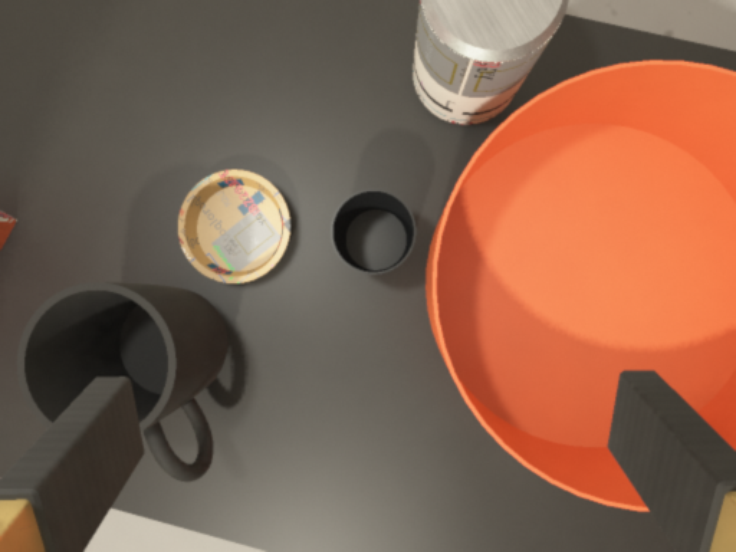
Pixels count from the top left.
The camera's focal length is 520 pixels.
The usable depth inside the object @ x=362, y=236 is 0.058 meters.
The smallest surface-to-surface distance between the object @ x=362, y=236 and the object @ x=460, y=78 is 0.070 meters.
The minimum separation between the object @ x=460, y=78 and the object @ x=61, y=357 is 0.202 meters.
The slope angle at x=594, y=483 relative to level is 89 degrees.
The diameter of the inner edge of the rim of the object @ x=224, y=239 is 0.069 meters.
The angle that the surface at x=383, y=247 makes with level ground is 0 degrees.
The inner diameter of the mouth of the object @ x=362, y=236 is 0.048 meters.
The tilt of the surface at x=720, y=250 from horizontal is 0 degrees.
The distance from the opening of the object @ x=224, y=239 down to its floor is 0.013 meters.
